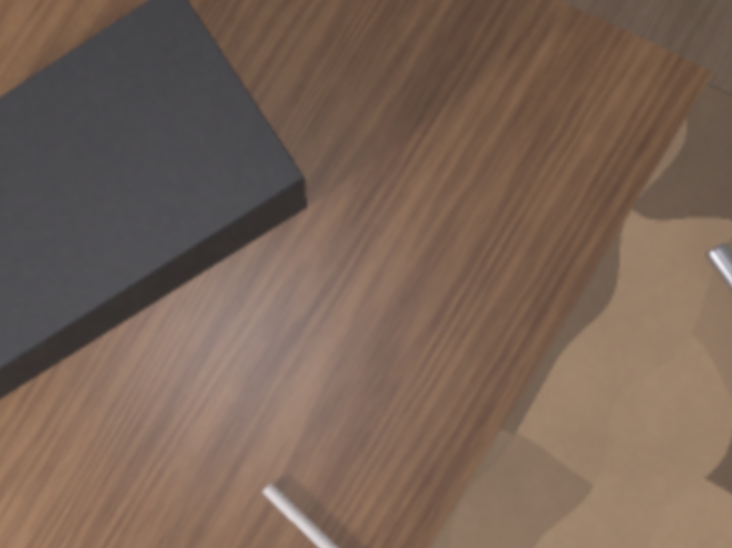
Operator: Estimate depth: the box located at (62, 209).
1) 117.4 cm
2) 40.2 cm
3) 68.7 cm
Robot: 2) 40.2 cm
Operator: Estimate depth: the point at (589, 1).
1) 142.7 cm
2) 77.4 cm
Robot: 1) 142.7 cm
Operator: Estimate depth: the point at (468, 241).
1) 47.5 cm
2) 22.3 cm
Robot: 1) 47.5 cm
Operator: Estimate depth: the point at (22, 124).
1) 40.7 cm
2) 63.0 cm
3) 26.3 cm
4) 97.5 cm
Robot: 1) 40.7 cm
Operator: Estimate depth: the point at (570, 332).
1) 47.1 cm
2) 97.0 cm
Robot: 1) 47.1 cm
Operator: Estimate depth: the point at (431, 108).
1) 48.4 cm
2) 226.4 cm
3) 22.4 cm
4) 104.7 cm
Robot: 1) 48.4 cm
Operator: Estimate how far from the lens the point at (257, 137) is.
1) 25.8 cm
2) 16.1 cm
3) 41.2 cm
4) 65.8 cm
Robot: 3) 41.2 cm
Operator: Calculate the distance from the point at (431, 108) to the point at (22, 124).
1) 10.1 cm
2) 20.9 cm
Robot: 2) 20.9 cm
